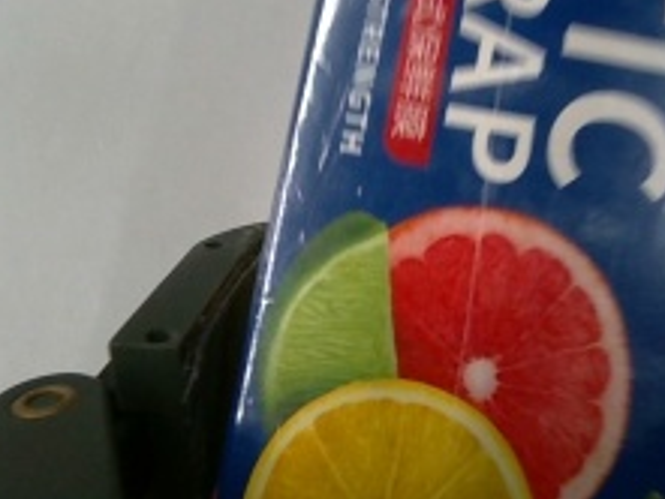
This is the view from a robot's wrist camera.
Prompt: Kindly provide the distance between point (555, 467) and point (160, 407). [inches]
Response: 1.7

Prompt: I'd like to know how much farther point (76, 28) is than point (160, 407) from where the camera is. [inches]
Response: 4.9

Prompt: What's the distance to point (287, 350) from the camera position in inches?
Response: 2.7

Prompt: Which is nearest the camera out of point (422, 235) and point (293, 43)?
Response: point (422, 235)

